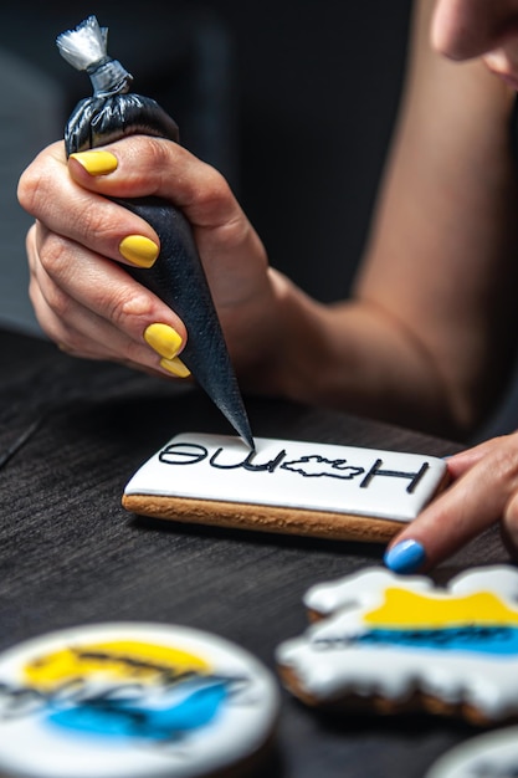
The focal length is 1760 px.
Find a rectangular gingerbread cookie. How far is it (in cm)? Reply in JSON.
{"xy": [286, 487], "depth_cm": 53.0}
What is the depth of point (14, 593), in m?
0.496
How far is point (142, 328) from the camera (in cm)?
58.2
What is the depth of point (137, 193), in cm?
58.3
